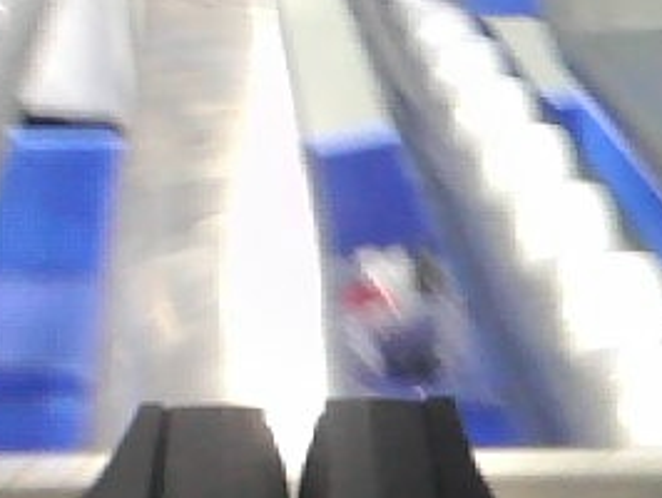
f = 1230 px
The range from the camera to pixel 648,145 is 11.9 inches.
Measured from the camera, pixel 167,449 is 3.9 inches away.
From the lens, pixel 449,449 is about 4.0 inches away.
